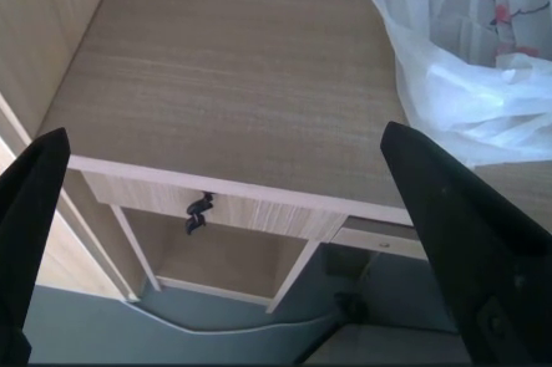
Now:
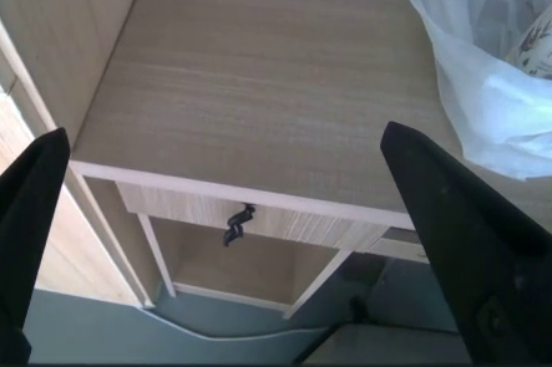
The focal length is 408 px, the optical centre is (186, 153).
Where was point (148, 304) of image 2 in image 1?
[132, 297]
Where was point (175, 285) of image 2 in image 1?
[158, 279]
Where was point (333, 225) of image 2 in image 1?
[294, 214]
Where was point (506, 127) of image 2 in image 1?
[451, 115]
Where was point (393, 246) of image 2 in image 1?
[355, 236]
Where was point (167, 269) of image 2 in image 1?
[148, 262]
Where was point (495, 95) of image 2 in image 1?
[438, 83]
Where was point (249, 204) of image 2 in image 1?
[208, 193]
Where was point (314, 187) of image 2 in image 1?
[268, 175]
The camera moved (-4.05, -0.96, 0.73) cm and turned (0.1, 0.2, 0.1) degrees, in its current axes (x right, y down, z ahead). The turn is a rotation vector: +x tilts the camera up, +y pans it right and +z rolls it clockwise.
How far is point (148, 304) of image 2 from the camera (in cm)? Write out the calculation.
Match in image 1: (132, 297)
Lens distortion: small
With the camera's turn undone = (132, 297) rotated by (-0.1, -0.2, -0.1) degrees = (131, 298)
Disparity in x = 131 - 148 = -17 px
Pixels from centre = 131 - 186 = -55 px
Depth = (focal length * move right - pixels from centre * move ahead) / disparity = (408 * (-4.05) - (-55) * 0.73) / (-17) = (-1652.4 - (-40.15)) / (-17) = -1612.25 / (-17) = 94.8 cm
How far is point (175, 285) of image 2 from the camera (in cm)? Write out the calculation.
Match in image 1: (158, 279)
Lens distortion: small
With the camera's turn undone = (158, 279) rotated by (-0.1, -0.2, -0.1) degrees = (157, 280)
Disparity in x = 157 - 175 = -18 px
Pixels from centre = 157 - 186 = -29 px
Depth = (focal length * move right - pixels from centre * move ahead) / disparity = (408 * (-4.05) - (-29) * 0.73) / (-18) = (-1652.4 - (-21.17)) / (-18) = -1631.23 / (-18) = 90.6 cm
